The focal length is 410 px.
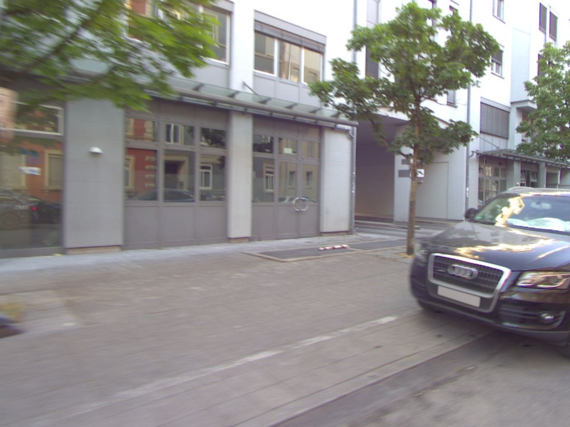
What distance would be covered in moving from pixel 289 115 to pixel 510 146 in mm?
15942

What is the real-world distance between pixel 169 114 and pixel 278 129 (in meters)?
3.28

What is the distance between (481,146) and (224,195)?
14562 millimetres

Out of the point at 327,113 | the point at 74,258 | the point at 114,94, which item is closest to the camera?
the point at 114,94

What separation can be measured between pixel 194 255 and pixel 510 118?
66.4 ft

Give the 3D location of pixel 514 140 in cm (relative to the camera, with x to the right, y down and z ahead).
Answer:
(1260, -385, 2167)

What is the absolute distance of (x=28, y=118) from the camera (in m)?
9.92

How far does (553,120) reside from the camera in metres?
15.8

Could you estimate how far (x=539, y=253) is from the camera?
3.77m

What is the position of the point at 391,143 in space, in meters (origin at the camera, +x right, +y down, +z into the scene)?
(2.45, -1.55, 9.24)

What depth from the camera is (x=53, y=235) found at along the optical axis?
888 centimetres

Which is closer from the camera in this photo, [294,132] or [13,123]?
[13,123]

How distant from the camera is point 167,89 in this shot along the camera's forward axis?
4585mm

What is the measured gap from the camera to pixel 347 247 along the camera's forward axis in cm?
1008

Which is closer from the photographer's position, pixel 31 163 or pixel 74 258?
pixel 74 258

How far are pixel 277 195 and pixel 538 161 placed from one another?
1977cm

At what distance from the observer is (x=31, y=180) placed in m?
8.34

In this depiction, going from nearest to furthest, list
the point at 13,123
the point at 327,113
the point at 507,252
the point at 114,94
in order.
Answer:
the point at 507,252 → the point at 114,94 → the point at 13,123 → the point at 327,113

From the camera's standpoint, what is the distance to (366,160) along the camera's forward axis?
23627 mm

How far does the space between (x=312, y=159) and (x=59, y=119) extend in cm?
689

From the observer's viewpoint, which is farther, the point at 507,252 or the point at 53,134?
the point at 53,134

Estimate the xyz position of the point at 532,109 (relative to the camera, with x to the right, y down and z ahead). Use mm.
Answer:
(11475, -4646, 18239)

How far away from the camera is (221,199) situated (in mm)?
10944
